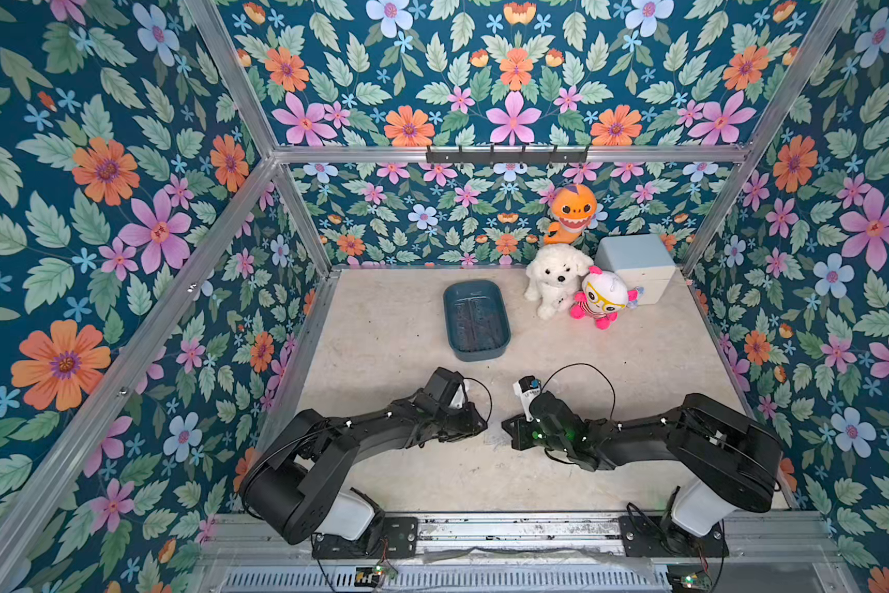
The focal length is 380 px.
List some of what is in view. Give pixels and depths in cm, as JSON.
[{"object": "teal plastic storage box", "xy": [476, 313], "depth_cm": 111.9}, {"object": "pink stencil ruler", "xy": [470, 316], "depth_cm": 109.4}, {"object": "black hook rail", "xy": [518, 154], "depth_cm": 93.0}, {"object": "orange dinosaur plush toy", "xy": [574, 207], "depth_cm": 98.3}, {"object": "white dog plush toy", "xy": [554, 271], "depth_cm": 98.1}, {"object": "pink white doll plush", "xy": [604, 294], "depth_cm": 96.5}]
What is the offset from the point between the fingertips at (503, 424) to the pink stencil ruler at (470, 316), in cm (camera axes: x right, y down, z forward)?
-8.5, -24.2, 20.6
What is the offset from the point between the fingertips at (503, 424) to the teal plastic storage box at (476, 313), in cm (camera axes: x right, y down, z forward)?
-6.9, -25.2, 23.1
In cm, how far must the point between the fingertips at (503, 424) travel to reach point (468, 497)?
17.2
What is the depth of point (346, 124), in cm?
90.9
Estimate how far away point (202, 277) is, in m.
0.701
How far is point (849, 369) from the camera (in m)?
0.725
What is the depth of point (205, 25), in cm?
73.4
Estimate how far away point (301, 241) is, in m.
1.146
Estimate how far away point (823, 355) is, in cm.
78.0
